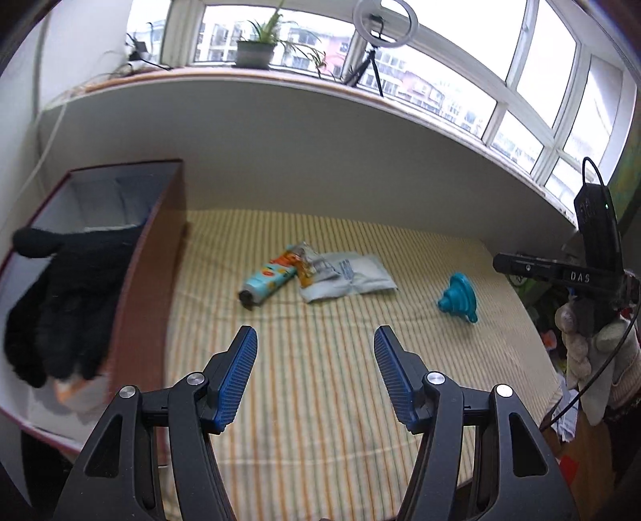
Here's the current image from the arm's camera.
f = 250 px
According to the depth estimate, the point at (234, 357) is 8.6 cm from the camera.
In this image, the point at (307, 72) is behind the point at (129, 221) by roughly 43.9 cm.
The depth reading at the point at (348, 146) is 30.9 cm.
